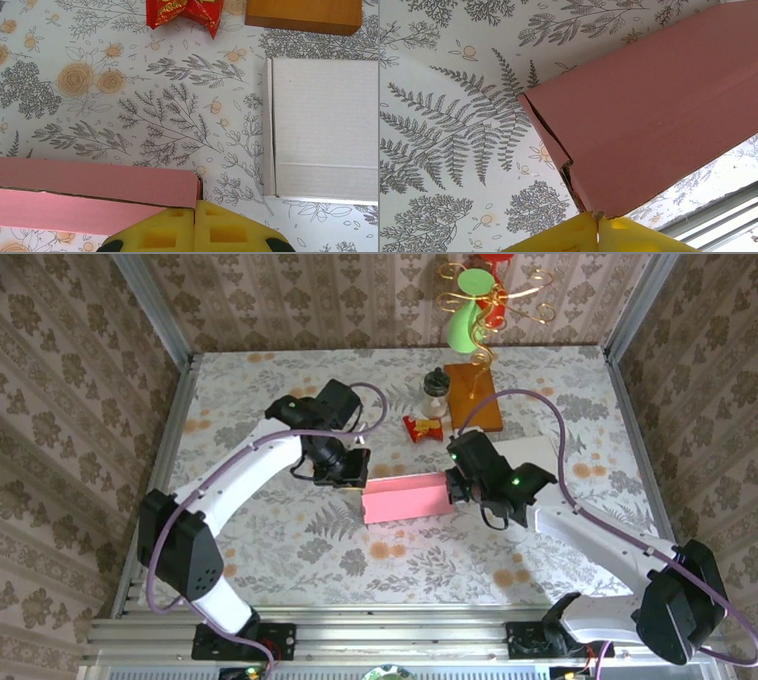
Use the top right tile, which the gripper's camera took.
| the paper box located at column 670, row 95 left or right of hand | right |
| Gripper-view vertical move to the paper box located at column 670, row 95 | up |
